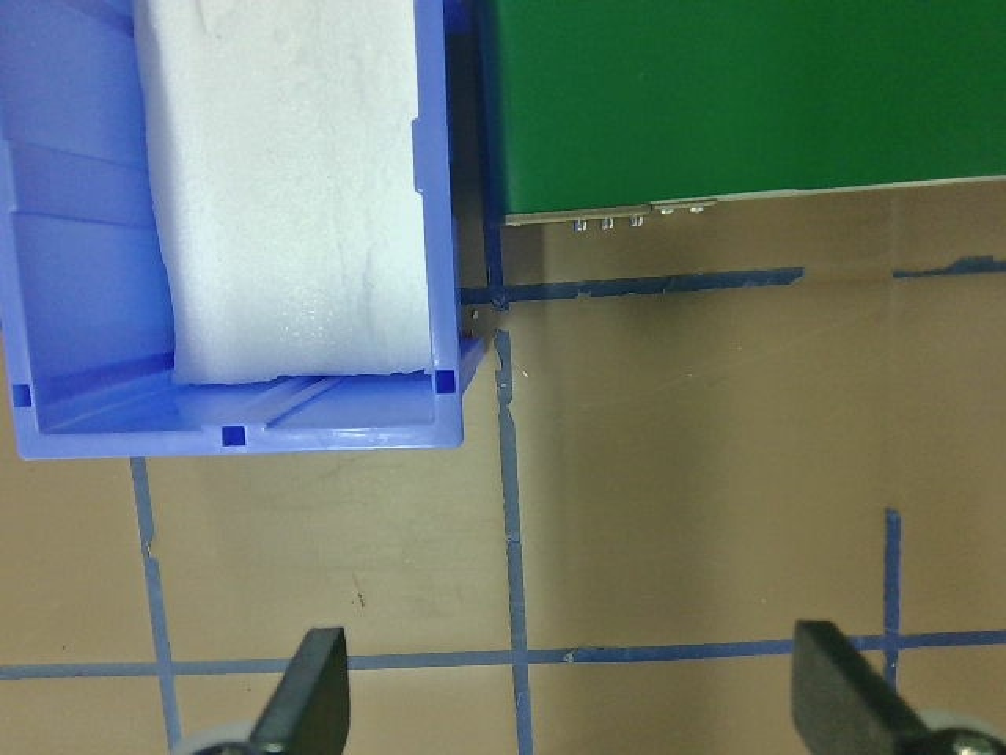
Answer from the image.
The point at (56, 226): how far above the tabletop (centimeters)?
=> Roughly 10.8 centimeters
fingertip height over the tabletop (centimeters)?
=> Roughly 29.9 centimeters
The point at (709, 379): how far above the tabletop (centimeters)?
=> Roughly 0.0 centimeters
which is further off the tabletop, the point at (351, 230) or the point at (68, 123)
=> The point at (68, 123)
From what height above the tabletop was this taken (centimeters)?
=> Roughly 44.9 centimeters
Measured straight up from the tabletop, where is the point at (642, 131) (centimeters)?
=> Roughly 7.4 centimeters
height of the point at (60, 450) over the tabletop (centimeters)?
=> Roughly 13.9 centimeters
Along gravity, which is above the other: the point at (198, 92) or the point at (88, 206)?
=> The point at (88, 206)
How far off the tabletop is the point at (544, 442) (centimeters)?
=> Roughly 0.0 centimeters
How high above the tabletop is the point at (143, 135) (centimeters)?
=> Roughly 2.9 centimeters
